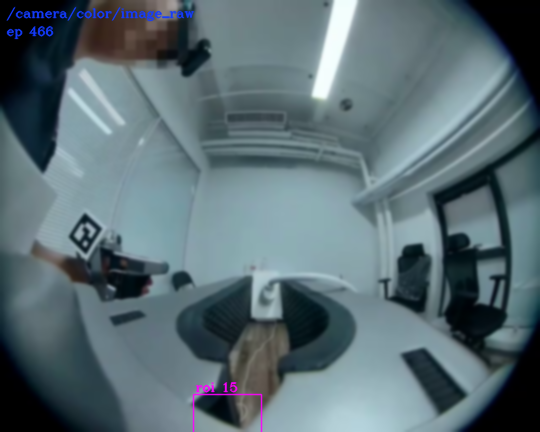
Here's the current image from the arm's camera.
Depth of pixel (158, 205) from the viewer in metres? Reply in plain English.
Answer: It's roughly 1.15 m from the lens.
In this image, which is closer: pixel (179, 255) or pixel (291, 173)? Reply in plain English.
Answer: Pixel (179, 255) is nearer the lens.
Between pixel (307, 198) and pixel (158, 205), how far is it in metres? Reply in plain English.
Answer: Best guess: 2.18 m.
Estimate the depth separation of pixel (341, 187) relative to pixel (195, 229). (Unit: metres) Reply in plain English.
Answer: My estimate is 0.37 m.
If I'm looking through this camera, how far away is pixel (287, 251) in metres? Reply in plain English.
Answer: Pixel (287, 251) sits about 1.93 m away.
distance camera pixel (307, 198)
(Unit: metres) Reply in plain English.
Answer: Around 2.18 m.
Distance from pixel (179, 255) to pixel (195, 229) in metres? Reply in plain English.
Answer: Somewhere around 0.51 m.
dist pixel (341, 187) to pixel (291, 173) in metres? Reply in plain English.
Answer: Somewhere around 1.02 m.
